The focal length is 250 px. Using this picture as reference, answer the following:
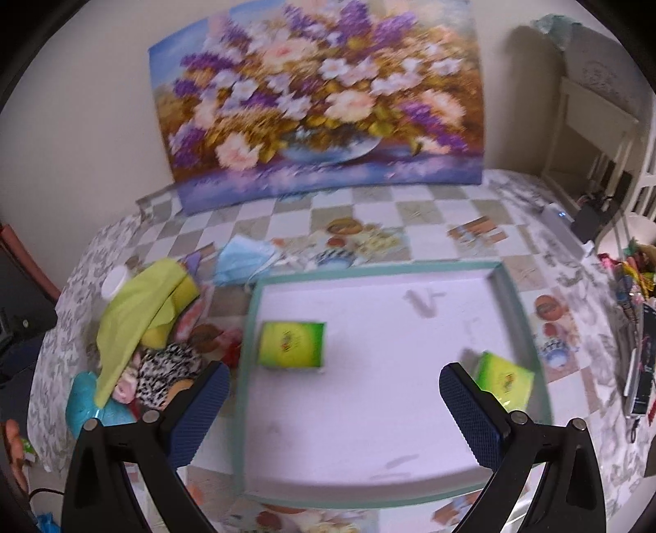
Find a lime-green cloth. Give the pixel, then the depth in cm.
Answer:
(131, 316), 20.4 cm

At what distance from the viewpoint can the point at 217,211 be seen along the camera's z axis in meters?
0.429

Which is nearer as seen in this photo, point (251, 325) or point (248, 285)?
point (251, 325)

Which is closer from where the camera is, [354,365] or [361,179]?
[354,365]

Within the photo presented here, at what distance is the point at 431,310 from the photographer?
0.258m

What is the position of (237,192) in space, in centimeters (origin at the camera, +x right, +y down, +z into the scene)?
(-17.3, -17.6, 41.3)

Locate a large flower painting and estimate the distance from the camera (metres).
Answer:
(320, 107), 0.322 metres

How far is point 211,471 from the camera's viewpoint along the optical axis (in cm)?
18.4

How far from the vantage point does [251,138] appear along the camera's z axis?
353 millimetres

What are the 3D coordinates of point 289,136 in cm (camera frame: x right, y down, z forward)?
(-7.0, -24.8, 35.4)

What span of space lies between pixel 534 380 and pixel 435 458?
0.411 feet

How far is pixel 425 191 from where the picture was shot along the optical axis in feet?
1.254

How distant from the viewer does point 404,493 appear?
159mm

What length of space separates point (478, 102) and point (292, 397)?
1.695 feet

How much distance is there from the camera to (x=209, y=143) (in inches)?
13.87

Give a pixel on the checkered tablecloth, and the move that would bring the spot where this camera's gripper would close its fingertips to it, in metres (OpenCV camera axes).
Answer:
[431, 234], offset (0.135, -0.112, 0.194)

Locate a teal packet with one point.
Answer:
(82, 406)

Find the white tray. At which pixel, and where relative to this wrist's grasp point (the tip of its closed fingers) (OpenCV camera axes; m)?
[410,472], offset (0.067, 0.124, 0.041)

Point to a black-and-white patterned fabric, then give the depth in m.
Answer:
(164, 365), 0.209 m

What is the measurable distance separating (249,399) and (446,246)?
0.298m

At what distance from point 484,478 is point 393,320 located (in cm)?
19.3

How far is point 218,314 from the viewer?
29.4cm

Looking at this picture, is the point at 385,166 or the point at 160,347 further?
the point at 385,166
